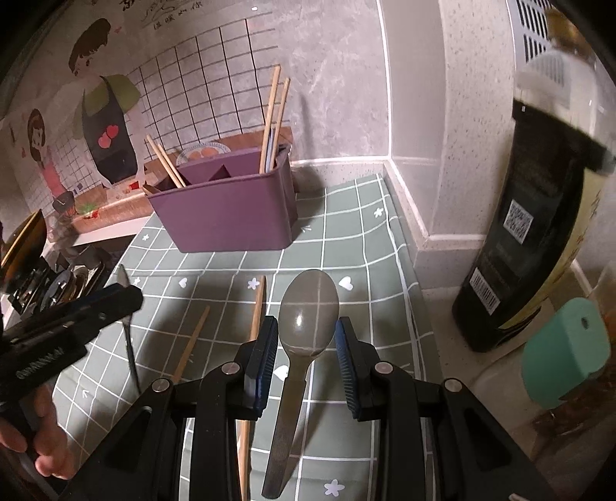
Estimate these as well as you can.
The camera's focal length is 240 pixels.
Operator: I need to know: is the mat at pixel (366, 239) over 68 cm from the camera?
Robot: No
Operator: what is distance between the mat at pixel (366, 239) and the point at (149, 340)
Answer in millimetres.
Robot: 281 mm
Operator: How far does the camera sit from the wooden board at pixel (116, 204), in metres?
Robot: 0.428 m
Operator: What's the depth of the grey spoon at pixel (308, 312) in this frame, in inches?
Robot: 4.5 in
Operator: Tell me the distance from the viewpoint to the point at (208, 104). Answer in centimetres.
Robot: 29.0 cm
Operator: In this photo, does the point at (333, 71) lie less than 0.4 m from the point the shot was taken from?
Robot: Yes
